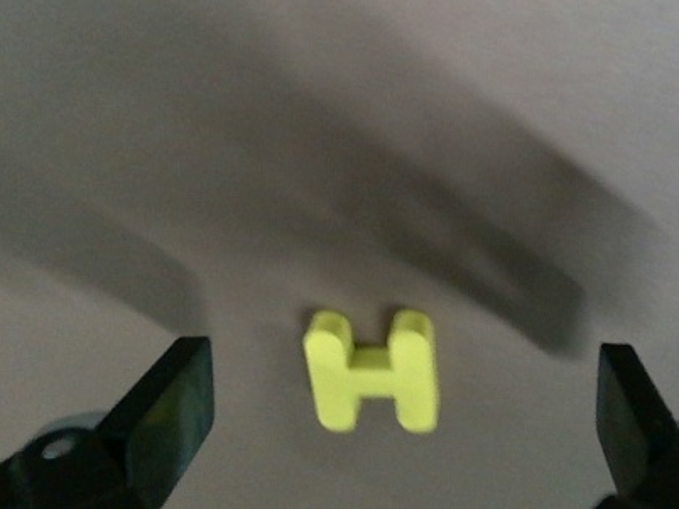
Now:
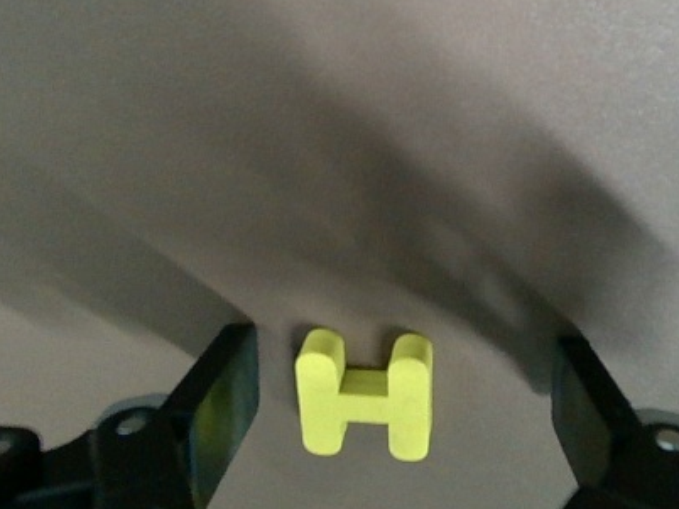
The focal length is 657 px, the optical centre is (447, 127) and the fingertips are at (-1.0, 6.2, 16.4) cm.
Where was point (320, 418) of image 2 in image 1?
[331, 394]
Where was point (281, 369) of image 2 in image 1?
[289, 348]
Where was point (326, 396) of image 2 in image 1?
[336, 373]
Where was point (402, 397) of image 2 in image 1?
[407, 371]
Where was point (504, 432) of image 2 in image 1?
[509, 401]
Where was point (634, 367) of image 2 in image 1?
[622, 329]
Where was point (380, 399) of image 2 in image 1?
[386, 374]
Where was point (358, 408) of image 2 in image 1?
[367, 383]
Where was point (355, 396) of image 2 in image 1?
[363, 372]
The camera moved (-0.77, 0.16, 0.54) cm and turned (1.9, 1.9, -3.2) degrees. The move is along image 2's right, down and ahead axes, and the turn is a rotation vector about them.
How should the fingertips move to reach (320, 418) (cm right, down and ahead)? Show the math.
Match in image 1: (331, 394)
Lens distortion: small
With the camera's turn undone = (331, 394) rotated by (-1.9, -1.9, 3.2) degrees = (291, 414)
Parallax in x = 291 - 320 = -29 px
Pixels from centre = 291 - 447 = -156 px
Depth = (focal length * move right - pixels from centre * move ahead) / parallax = (657 * (-0.77) - (-156) * 0.54) / (-29) = (-505.89 - (-84.24)) / (-29) = -421.65 / (-29) = 14.5 cm
Right of the camera = (x - centre x) * depth / focal length = (320 - 447) * 14.5 / 657 = -2.8 cm
Down from the camera = (y - centre y) * depth / focal length = (418 - 127) * 14.5 / 657 = 6.4 cm
Offset = (right, down, depth) - fingertips = (-2.8, 6.4, 14.5) - (-1.0, 6.2, 16.4) = (-1.8, 0.2, -1.9) cm
Between the fingers? yes
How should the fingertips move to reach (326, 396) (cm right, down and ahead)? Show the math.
Match in image 1: (336, 373)
Lens distortion: small
With the camera's turn undone = (336, 373) rotated by (-1.9, -1.9, 3.2) degrees = (297, 393)
Parallax in x = 297 - 326 = -29 px
Pixels from centre = 297 - 447 = -150 px
Depth = (focal length * move right - pixels from centre * move ahead) / parallax = (657 * (-0.77) - (-150) * 0.54) / (-29) = (-505.89 - (-81)) / (-29) = -424.89 / (-29) = 14.7 cm
Right of the camera = (x - centre x) * depth / focal length = (326 - 447) * 14.7 / 657 = -2.7 cm
Down from the camera = (y - centre y) * depth / focal length = (396 - 127) * 14.7 / 657 = 6.0 cm
Offset = (right, down, depth) - fingertips = (-2.7, 6.0, 14.7) - (-1.0, 6.2, 16.4) = (-1.7, -0.2, -1.7) cm
Between the fingers? yes
